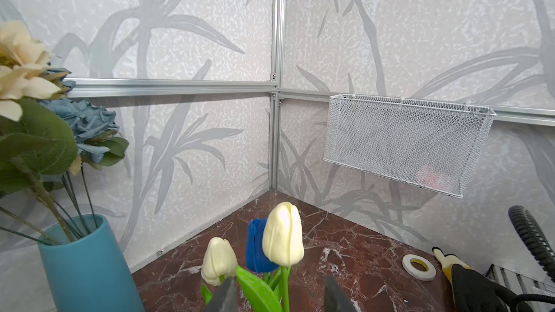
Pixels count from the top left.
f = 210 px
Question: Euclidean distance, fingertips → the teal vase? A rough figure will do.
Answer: 33 centimetres

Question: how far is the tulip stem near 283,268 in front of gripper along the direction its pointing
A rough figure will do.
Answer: 6 centimetres

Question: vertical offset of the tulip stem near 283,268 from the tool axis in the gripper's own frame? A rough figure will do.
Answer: down by 6 centimetres

